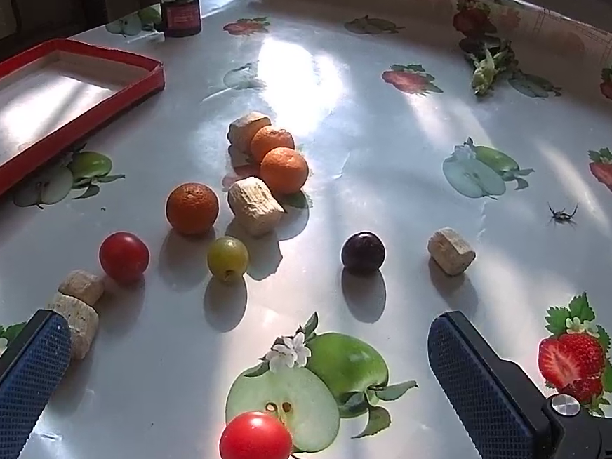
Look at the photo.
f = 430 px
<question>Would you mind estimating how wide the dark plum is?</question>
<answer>0.027m</answer>
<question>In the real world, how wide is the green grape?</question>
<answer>0.026m</answer>
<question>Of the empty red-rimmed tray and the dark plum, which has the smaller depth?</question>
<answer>the dark plum</answer>
